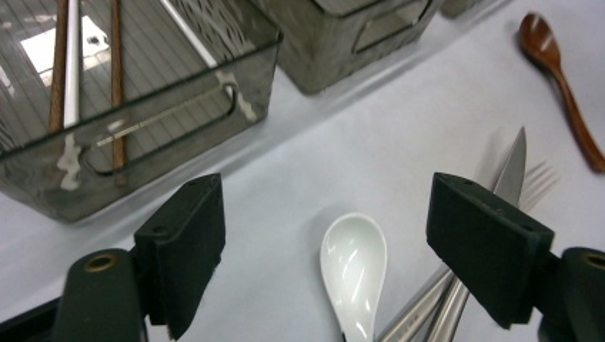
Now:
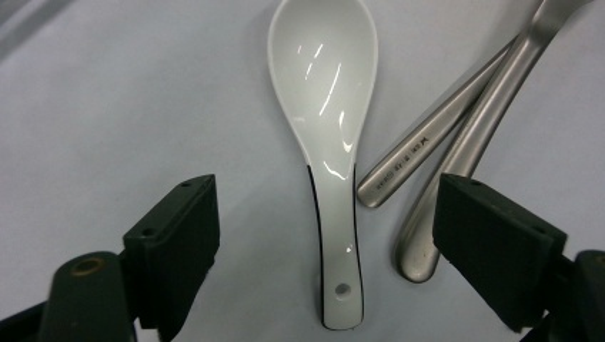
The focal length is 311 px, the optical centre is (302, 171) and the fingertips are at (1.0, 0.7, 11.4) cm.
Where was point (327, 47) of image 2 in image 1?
[358, 254]
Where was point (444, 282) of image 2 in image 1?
out of view
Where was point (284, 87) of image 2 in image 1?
[330, 278]
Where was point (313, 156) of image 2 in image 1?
[346, 325]
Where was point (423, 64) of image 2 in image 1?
[411, 262]
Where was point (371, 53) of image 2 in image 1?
[382, 254]
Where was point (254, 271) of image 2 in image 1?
out of view
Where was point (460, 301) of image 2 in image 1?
out of view
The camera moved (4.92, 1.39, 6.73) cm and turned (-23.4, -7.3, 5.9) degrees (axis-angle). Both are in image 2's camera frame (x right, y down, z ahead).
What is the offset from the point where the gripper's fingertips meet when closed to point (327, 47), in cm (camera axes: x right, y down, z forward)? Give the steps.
Same point in image 1: (358, 254)
Lens distortion: small
Corrected for the turn = (358, 254) rotated by (23.4, 7.3, -5.9) degrees = (401, 117)
Parallax in x = 401 - 327 = 74 px
Pixels from centre = 401 - 302 = 99 px
Depth = (focal length · move right - pixels from centre · move ahead) / parallax = (311 · 4.92 - 99 · 6.73) / 74 = (1530.12 - 666.27) / 74 = 863.85 / 74 = 11.7 cm
Right of the camera = (x - centre x) · depth / focal length = (327 - 302) · 11.7 / 311 = 0.9 cm
Down from the camera = (y - centre y) · depth / focal length = (47 - 171) · 11.7 / 311 = -4.7 cm
From the fingertips = (right, down, depth) - fingertips = (0.9, -4.7, 11.7) - (1.0, 0.7, 11.4) = (-0.1, -5.4, 0.3) cm
Between the fingers? no
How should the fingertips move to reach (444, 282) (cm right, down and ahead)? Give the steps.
Same point in image 1: out of view, so can't triangulate
Depth ≈ 13.3 cm
Right of the camera = (x - centre x) · depth / focal length = (444 - 302) · 13.3 / 311 = 6.1 cm
Down from the camera = (y - centre y) · depth / focal length = (282 - 171) · 13.3 / 311 = 4.7 cm
From the fingertips = (right, down, depth) - fingertips = (6.1, 4.7, 13.3) - (1.0, 0.7, 11.4) = (5.1, 4.0, 1.9) cm
Between the fingers? no
